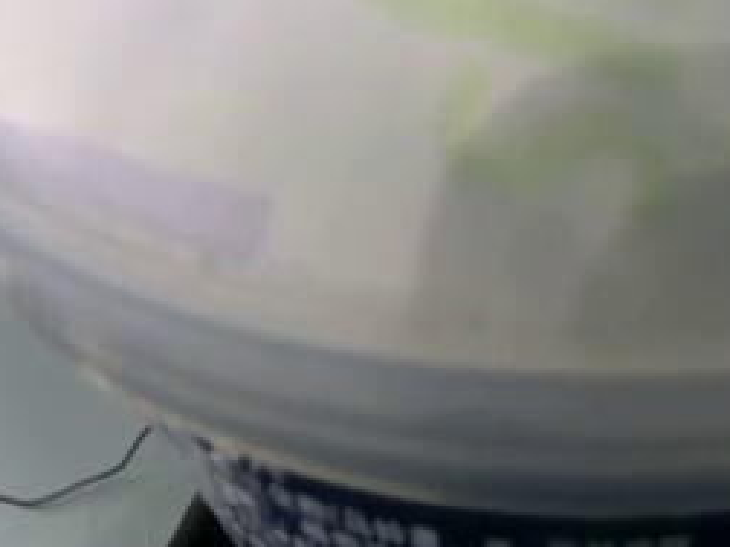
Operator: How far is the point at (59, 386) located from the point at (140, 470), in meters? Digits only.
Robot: 0.19
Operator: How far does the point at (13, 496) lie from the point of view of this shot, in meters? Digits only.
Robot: 1.32
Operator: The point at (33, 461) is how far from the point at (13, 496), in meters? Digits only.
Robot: 0.05
